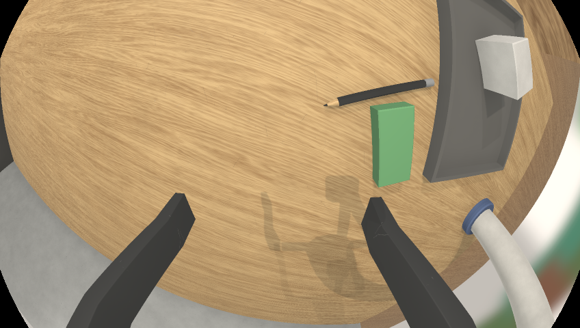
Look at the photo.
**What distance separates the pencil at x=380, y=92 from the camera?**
0.161 m.

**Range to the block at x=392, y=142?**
0.172 m.

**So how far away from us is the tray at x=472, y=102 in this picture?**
0.160 m.

